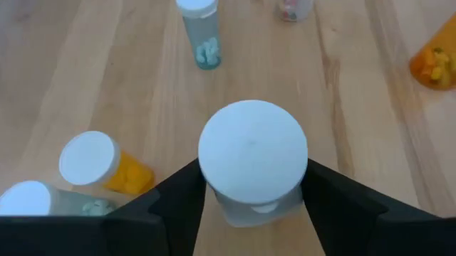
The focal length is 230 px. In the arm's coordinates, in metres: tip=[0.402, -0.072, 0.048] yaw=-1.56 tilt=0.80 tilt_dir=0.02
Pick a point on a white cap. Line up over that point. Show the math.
White cap: at (253, 152)
Where the gripper would land: (250, 170)
Gap right in the picture ≈ -0.002 m
Gap up in the picture ≈ -0.003 m
Picture right, in the arm's axes = (cos(yaw), sin(yaw)) = (cos(-1.56), sin(-1.56)) = (0.011, -1.000)
Picture up, in the arm's axes = (-sin(yaw), cos(yaw)) = (1.000, 0.011)
Move = gap right * picture right + gap up * picture up = -0.002 * (0.011, -1.000) + (-0.003) * (1.000, 0.011) = (-0.003, 0.002) m
Goal = tip + move = (0.402, -0.072) + (-0.003, 0.002) = (0.399, -0.070) m
Distance to move = sqrt((-0.003)^2 + 0.002^2) = 0.004 m
Already lined up (within 0.02 m)? 0.004 < 0.02, so yes
